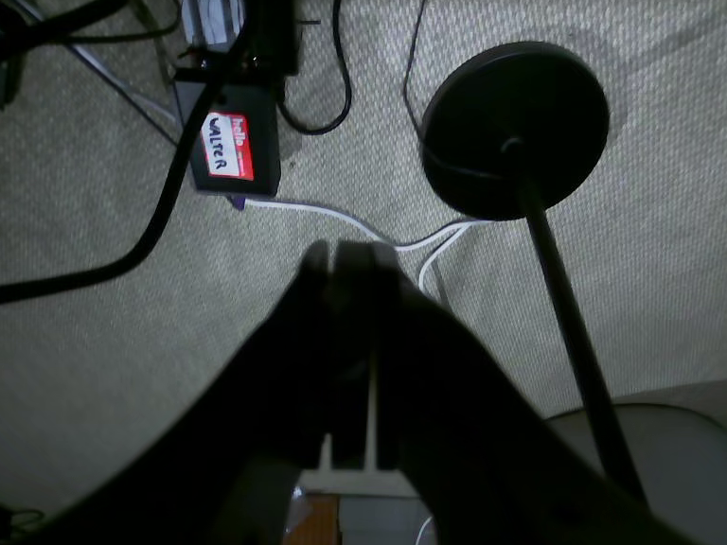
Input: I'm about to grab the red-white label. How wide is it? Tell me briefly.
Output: Looks like 4.8 cm.
